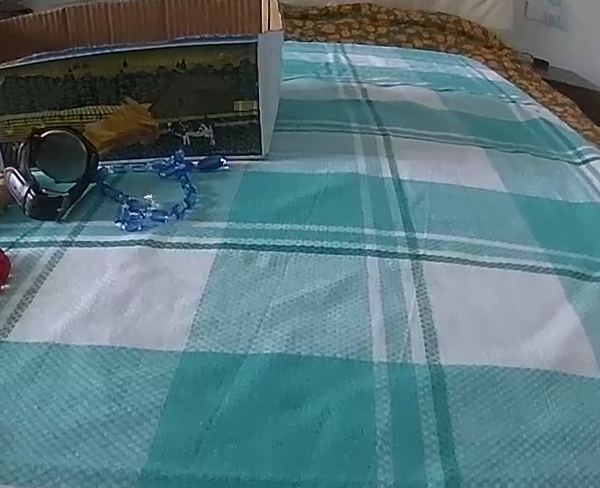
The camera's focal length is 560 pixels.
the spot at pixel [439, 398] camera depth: 0.190 m.
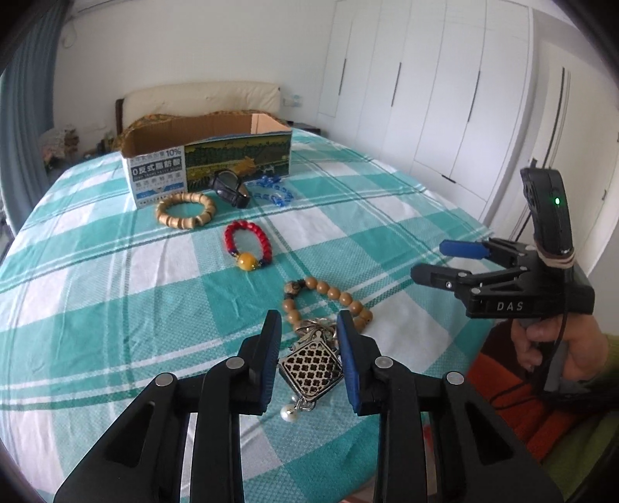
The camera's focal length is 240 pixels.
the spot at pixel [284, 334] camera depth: 0.173 m.
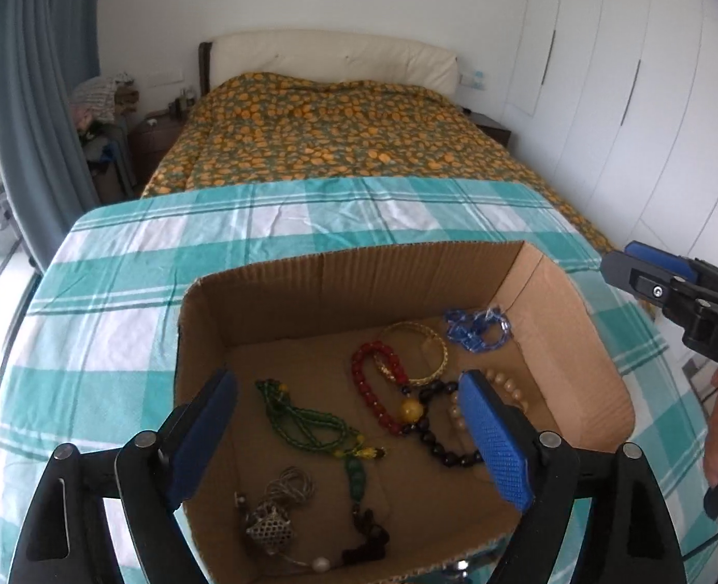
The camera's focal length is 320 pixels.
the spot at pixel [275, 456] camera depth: 0.201 m.
